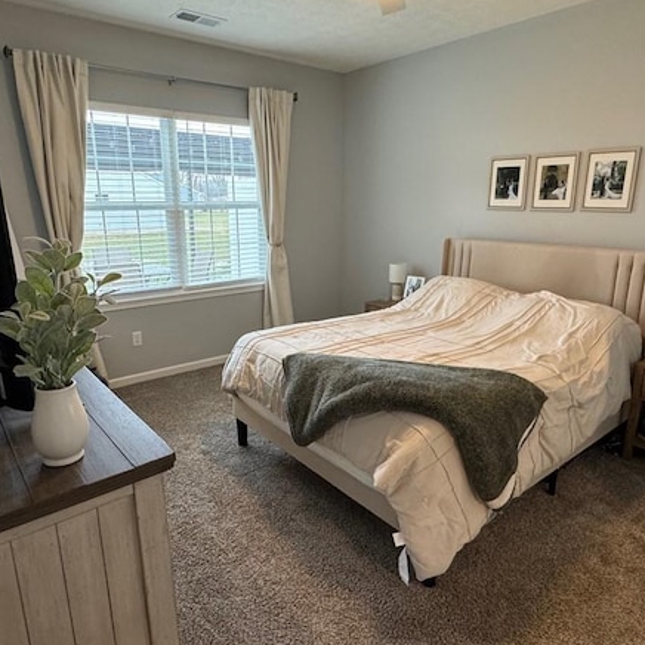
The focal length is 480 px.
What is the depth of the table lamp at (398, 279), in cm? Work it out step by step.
Endpoints: (397, 262), (397, 301)
Real span ≈ 34.6 cm
Span in pixels = 301 - 262 = 39 px
Distance from the camera = focal length * real span / span in pixels = 480 * 34.6 / 39 = 425.8 cm
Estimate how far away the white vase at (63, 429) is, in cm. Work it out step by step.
Endpoints: (61, 387), (61, 466)
Real span ≈ 17.1 cm
Span in pixels = 466 - 387 = 79 px
Distance from the camera = focal length * real span / span in pixels = 480 * 17.1 / 79 = 103.9 cm
